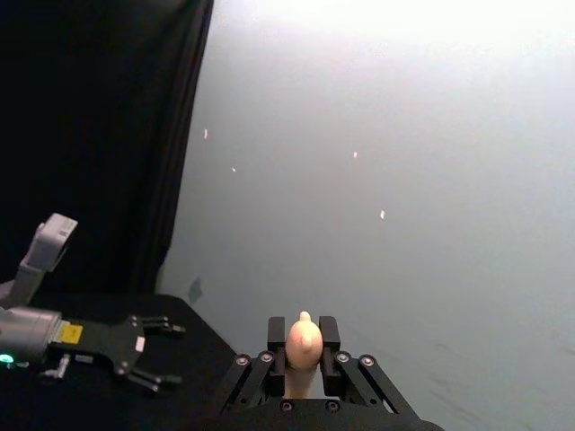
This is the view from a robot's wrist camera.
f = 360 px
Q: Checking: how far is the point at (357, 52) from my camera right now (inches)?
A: 23.8 inches
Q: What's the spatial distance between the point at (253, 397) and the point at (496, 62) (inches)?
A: 19.0 inches
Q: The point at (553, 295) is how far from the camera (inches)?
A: 14.3 inches
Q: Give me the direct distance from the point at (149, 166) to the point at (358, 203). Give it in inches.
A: 27.8 inches
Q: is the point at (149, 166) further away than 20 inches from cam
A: Yes
